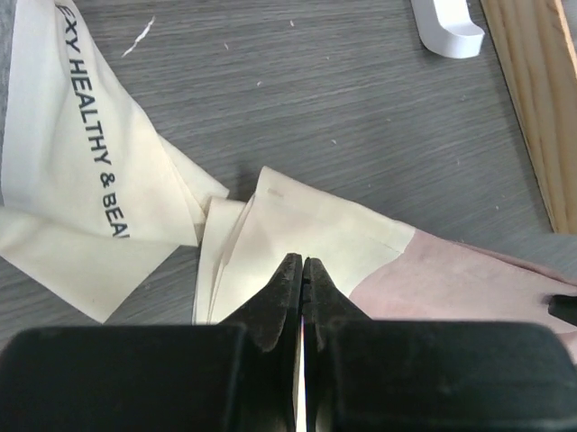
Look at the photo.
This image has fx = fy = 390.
<question>Estimate the true distance between pixel (x=488, y=192) and pixel (x=301, y=249). No need to be exact.</question>
<answer>174 millimetres</answer>
<question>How far away from the viewer does pixel (x=153, y=230) sit? No need to be exact.</question>
<answer>178 millimetres</answer>
<question>How much farther from the viewer is pixel (x=488, y=192) than pixel (x=501, y=274)? No need to be exact.</question>
<answer>111 millimetres</answer>
<question>Pixel (x=243, y=256) is less than 300 millimetres from camera, true? True or false?</question>
<answer>true</answer>
